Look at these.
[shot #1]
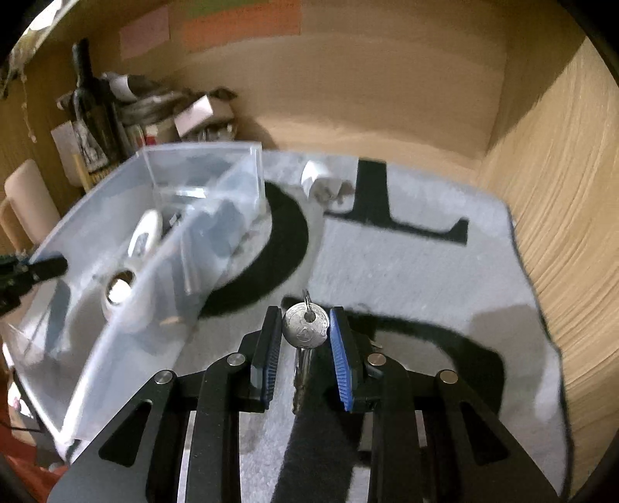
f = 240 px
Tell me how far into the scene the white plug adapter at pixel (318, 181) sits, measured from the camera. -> about 24.7 centimeters
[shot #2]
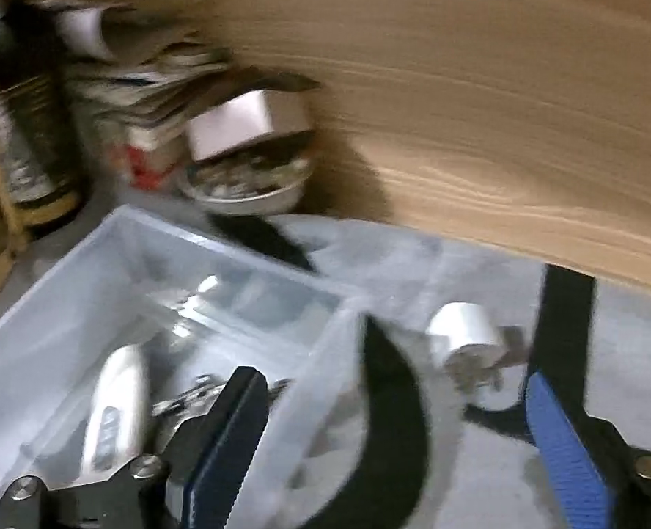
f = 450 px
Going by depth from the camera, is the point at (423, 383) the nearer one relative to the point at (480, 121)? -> yes
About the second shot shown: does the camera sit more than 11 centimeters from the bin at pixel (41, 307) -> yes
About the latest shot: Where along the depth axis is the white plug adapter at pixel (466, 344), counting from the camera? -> about 23.4 centimeters
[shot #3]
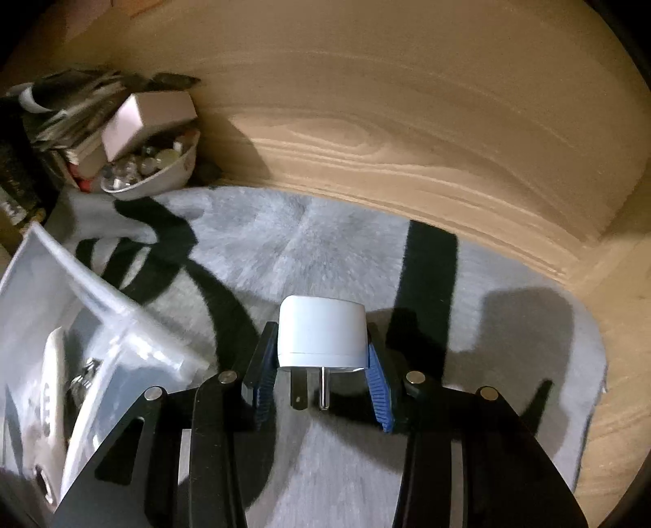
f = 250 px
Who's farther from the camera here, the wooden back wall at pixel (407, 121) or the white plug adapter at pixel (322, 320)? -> the wooden back wall
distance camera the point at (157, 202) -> about 17.7 centimeters
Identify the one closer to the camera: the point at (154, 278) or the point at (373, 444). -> the point at (373, 444)
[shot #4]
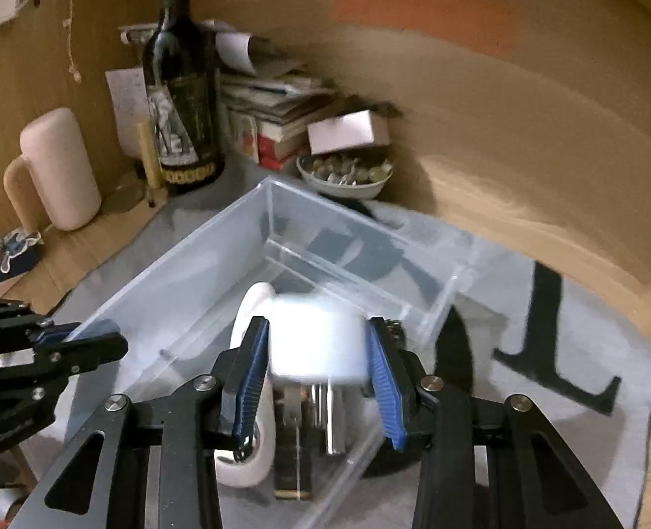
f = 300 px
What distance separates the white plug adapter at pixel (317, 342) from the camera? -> about 10.4 centimeters
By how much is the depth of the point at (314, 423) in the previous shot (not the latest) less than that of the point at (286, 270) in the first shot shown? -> 8.4 centimeters
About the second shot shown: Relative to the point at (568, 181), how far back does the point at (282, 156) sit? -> about 5.0 centimeters
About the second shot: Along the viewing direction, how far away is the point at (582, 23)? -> about 23.2 centimeters
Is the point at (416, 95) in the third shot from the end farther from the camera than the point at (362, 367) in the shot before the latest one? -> yes
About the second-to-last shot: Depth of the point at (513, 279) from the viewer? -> about 15.1 centimeters
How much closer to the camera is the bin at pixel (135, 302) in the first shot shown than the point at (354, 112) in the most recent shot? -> 18.8 centimeters
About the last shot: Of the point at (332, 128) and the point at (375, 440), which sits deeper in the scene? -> the point at (332, 128)
